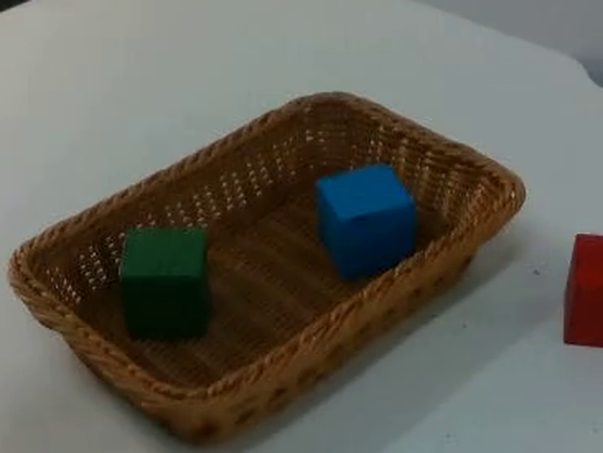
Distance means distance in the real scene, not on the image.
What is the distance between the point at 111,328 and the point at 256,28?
0.436 meters

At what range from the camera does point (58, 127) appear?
841 mm

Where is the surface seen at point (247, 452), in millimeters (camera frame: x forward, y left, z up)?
(556, 30, -127)

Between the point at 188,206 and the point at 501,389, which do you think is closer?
the point at 501,389

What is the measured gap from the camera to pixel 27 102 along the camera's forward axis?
0.875 metres

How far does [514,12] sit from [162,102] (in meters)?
0.324

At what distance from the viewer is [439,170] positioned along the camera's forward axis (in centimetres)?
68.9

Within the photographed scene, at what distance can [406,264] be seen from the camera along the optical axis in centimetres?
58.9

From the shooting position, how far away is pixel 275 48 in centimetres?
93.8

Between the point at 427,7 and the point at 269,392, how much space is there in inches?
21.76

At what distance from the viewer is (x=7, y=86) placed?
2.951 ft

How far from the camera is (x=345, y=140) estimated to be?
2.428 feet

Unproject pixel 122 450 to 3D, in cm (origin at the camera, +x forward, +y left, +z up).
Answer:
(55.9, 10.1, -12.7)

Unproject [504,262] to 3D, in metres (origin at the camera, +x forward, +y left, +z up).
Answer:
(0.684, -0.137, -0.025)

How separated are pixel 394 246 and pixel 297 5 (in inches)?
16.76

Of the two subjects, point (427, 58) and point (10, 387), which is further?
point (427, 58)

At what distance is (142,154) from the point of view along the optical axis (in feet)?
2.640

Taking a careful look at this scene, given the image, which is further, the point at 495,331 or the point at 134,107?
the point at 134,107

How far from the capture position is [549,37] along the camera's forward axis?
910 millimetres

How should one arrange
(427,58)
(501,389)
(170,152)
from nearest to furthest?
(501,389), (170,152), (427,58)

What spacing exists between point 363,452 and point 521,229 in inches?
9.19

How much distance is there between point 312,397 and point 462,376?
9.1cm

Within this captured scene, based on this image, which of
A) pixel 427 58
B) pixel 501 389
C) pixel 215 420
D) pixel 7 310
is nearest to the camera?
pixel 215 420
